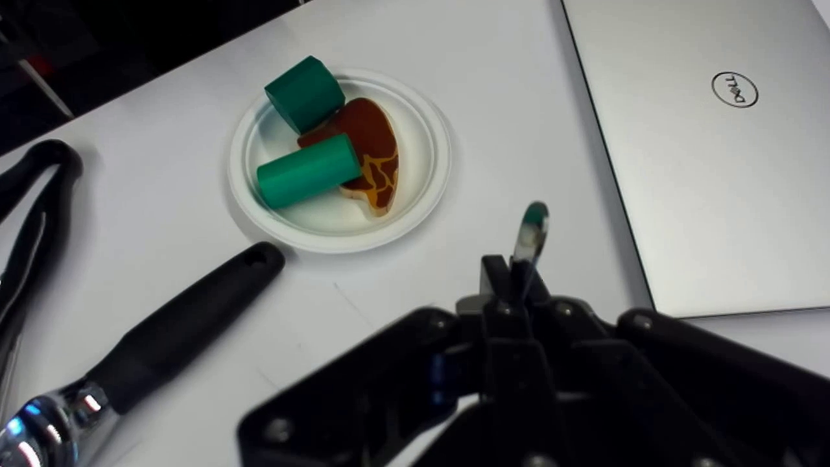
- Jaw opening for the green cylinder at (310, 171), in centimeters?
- 3.0 cm
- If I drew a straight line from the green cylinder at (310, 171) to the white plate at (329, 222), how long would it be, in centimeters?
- 3.8 cm
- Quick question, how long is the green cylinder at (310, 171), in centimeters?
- 6.4 cm
